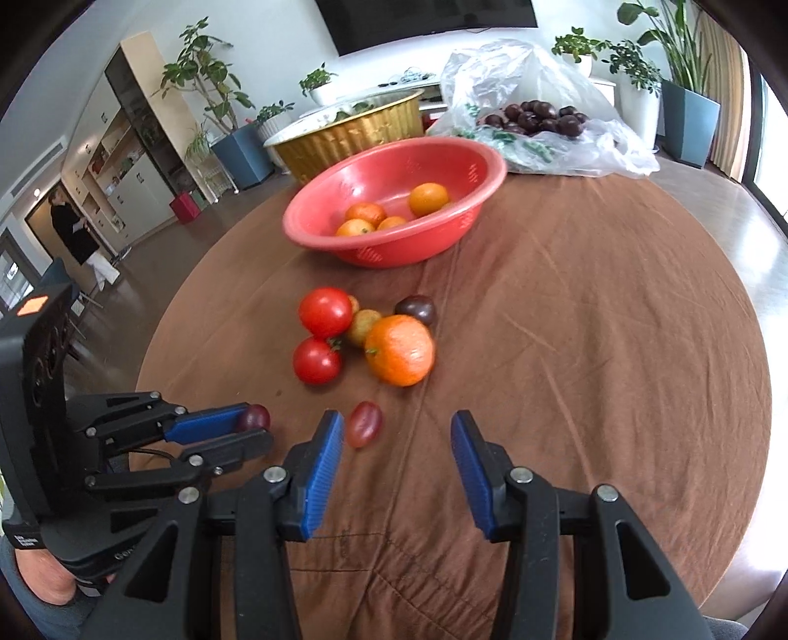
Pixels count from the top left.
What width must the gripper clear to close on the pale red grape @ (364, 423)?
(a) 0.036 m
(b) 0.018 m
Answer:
b
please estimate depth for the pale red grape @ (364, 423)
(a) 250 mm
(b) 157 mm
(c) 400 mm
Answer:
b
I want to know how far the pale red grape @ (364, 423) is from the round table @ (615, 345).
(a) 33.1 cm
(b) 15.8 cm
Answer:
b
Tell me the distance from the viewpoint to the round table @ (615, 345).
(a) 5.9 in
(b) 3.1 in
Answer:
a
